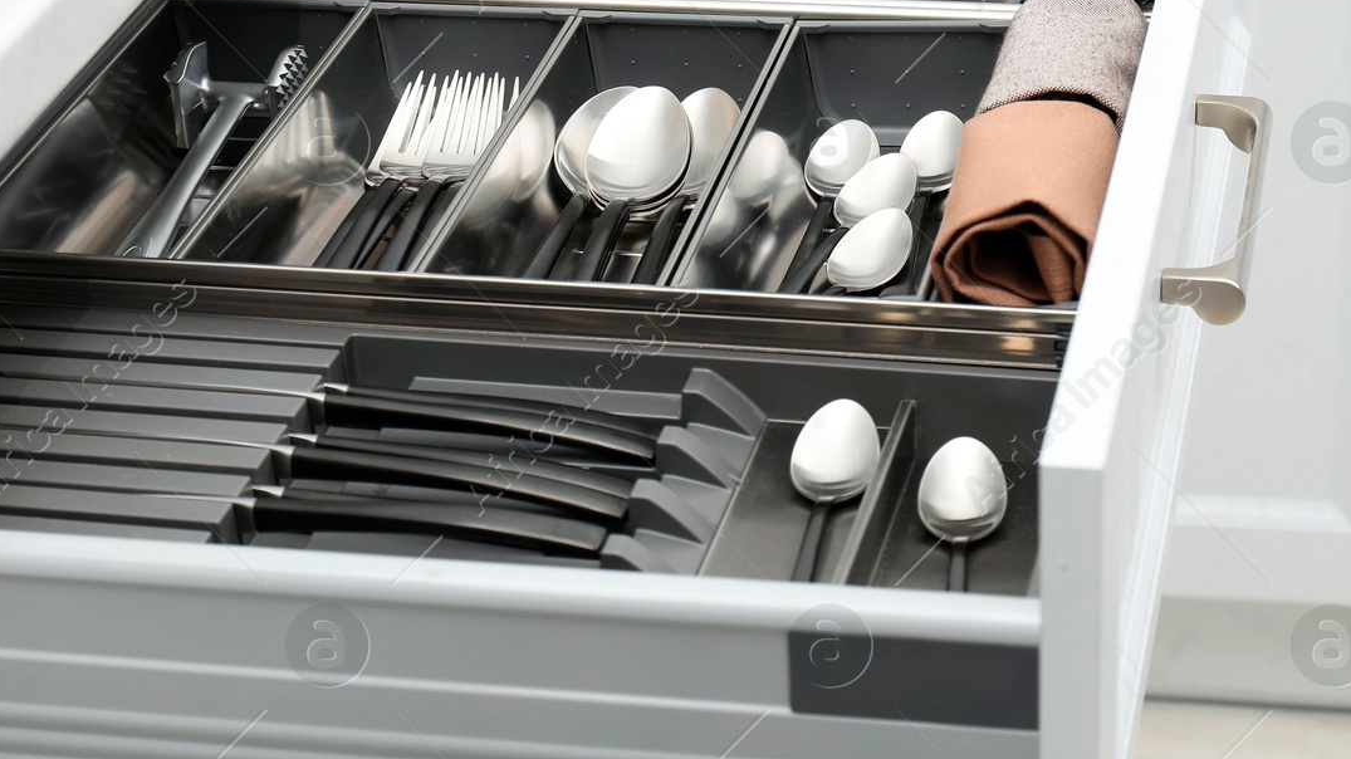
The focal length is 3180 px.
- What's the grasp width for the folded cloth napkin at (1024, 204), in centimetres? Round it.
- Approx. 6 cm.
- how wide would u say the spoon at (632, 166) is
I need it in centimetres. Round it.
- Approx. 4 cm.
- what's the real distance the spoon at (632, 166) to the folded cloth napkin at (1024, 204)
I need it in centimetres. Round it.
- Approx. 22 cm.
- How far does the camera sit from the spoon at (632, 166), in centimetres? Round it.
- Approx. 138 cm.
